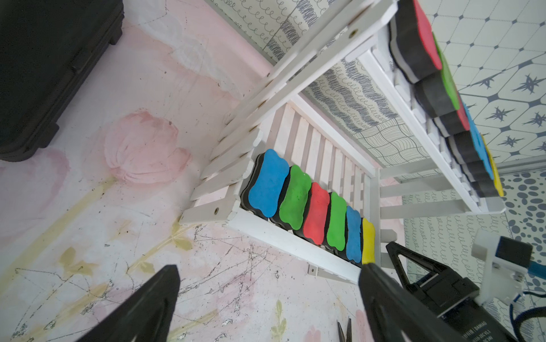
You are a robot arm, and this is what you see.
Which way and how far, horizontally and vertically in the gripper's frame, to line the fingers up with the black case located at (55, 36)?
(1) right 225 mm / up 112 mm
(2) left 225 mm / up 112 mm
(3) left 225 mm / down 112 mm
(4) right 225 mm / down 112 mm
2

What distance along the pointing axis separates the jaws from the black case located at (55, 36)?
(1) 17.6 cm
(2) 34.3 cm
1

